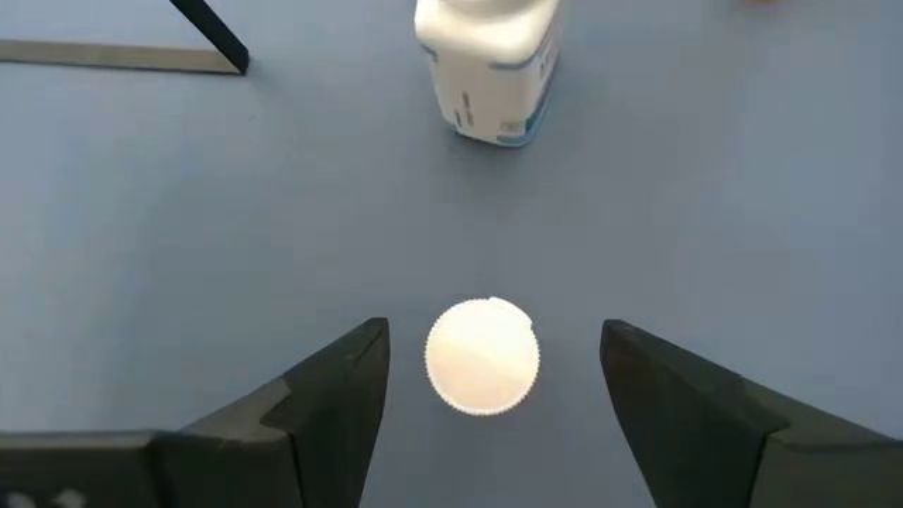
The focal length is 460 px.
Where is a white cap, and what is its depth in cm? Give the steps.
Pixel: (481, 340)
Edge pixels: (481, 299), (481, 415)
Apparent size = 415 - 299 = 116 px
Actual size ≈ 2.6 cm
Distance = focal length · actual size / apparent size = 460 · 2.6 / 116 = 10.3 cm
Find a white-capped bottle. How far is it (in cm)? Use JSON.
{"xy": [487, 37], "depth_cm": 11.7}
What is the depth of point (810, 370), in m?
0.149
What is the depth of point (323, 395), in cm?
6.7
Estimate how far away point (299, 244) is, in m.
0.182
